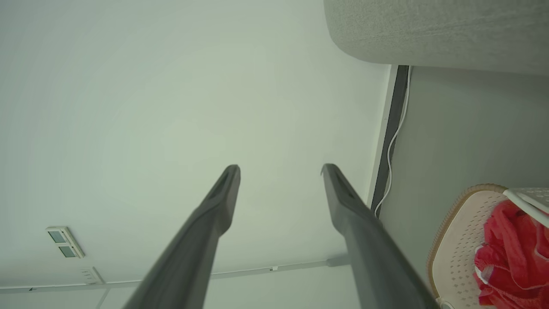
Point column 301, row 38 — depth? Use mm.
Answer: Approx. 548 mm.
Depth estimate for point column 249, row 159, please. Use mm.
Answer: Approx. 719 mm.
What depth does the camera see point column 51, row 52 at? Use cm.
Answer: Approx. 46.7 cm.
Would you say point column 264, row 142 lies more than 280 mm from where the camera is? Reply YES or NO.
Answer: YES.
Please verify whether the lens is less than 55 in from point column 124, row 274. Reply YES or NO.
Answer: YES.
